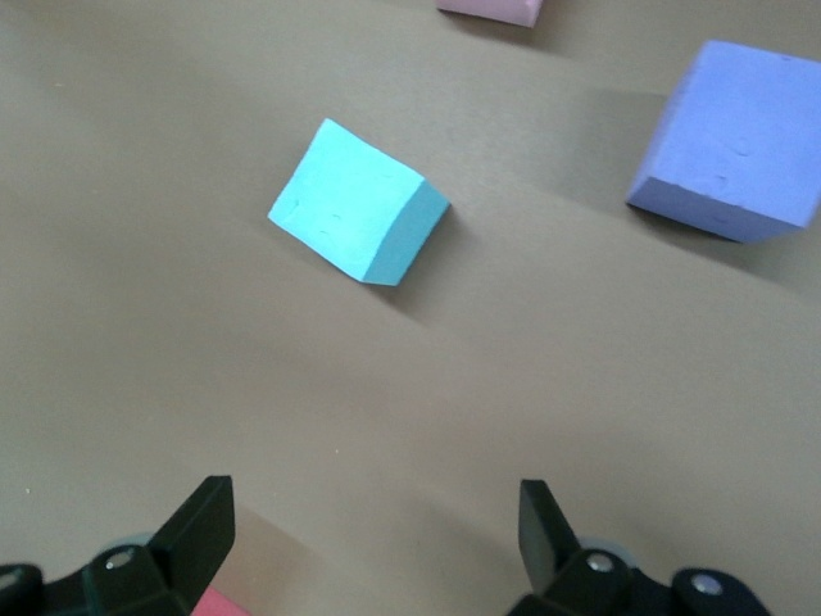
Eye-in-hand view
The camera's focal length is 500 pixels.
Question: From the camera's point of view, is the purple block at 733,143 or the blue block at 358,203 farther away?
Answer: The blue block

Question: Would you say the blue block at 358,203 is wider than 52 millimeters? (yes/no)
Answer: Yes

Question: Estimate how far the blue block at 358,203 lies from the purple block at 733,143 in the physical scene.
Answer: 16.5 centimeters

